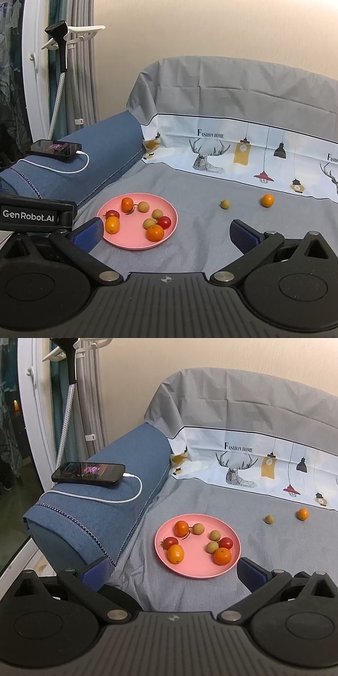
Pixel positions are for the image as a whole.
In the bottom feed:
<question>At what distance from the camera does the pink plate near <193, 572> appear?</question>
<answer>About 38.4 centimetres.</answer>
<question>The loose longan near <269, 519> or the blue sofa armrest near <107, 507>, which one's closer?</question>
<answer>The blue sofa armrest.</answer>
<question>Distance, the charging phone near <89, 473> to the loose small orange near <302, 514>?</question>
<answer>About 61.4 centimetres.</answer>
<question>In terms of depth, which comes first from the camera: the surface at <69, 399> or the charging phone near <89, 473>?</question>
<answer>The charging phone near <89, 473>.</answer>
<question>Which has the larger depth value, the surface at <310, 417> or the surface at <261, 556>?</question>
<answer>The surface at <310, 417>.</answer>
